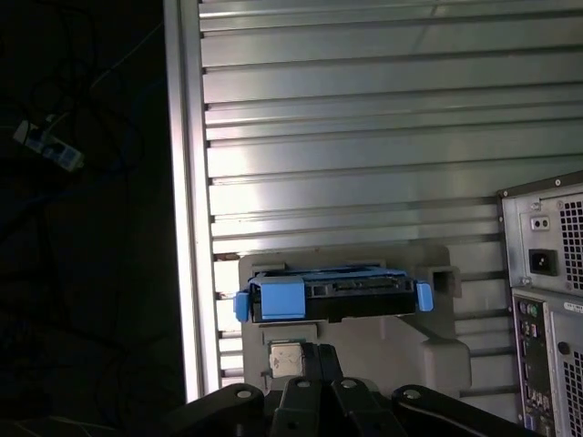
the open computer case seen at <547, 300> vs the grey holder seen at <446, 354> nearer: the grey holder
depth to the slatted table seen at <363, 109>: 0.384 m
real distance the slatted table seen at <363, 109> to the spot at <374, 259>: 0.160 m
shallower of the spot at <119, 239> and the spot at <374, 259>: the spot at <374, 259>
